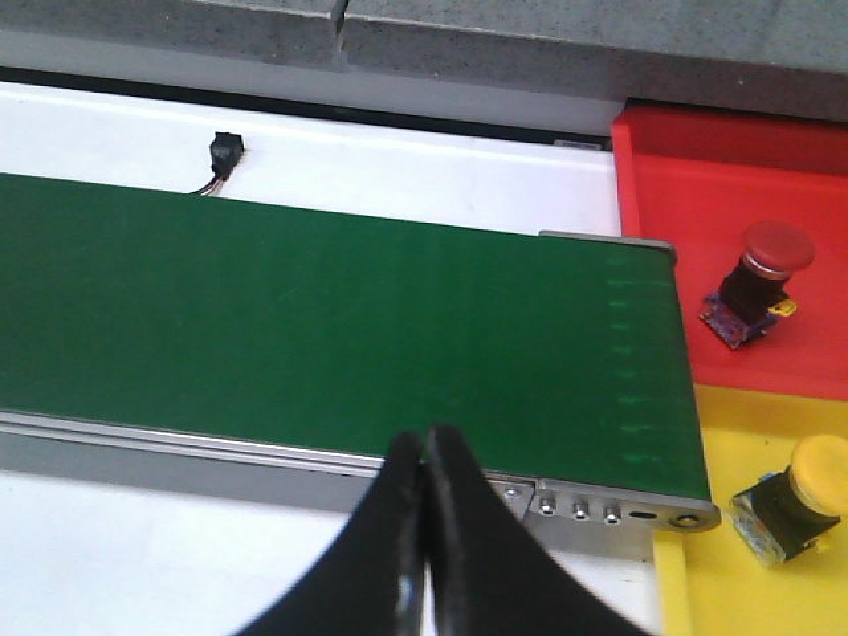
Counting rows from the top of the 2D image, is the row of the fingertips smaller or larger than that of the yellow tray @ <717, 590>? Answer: smaller
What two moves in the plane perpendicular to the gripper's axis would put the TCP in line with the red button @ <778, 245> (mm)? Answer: right: 195 mm / down: 28 mm
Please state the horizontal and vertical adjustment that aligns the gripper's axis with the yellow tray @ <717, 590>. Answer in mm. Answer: right: 142 mm / down: 175 mm
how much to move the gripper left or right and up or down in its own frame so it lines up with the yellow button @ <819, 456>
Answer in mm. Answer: right: 173 mm / down: 95 mm
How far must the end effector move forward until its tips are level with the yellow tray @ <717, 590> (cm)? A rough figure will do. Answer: 16 cm
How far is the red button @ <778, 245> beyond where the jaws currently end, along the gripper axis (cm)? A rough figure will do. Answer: 26 cm
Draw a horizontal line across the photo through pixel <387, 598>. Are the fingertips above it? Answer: yes
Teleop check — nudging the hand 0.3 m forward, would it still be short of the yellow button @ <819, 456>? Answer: no
